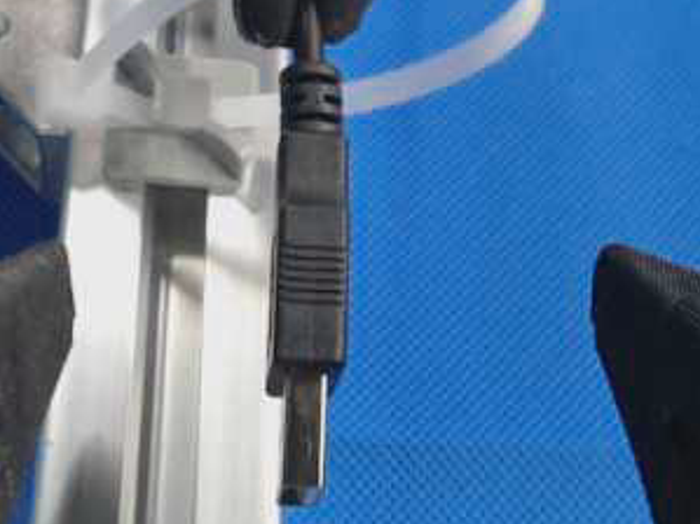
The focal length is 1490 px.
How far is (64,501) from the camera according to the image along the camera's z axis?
181mm

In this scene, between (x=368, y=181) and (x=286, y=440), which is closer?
(x=286, y=440)

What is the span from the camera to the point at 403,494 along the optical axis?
0.22 m

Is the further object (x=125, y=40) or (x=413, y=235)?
(x=413, y=235)

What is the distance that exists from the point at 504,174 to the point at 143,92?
2.78 inches

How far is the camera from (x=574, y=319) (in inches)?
9.24

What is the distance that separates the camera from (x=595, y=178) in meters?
0.25

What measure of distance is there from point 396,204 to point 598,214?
34 millimetres

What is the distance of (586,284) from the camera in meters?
0.24

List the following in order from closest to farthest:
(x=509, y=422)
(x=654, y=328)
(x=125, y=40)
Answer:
(x=654, y=328)
(x=125, y=40)
(x=509, y=422)

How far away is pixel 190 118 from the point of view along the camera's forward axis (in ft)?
0.65

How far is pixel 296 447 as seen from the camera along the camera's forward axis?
0.16 meters

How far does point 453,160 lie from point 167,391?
0.07 metres

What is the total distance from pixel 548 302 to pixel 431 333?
2.0 cm

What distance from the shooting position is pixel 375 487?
0.22 metres

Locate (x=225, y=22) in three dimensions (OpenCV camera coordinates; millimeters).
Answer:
(-18, -35, 215)

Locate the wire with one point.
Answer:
(307, 309)

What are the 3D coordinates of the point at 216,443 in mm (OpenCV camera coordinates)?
(-17, 23, 188)
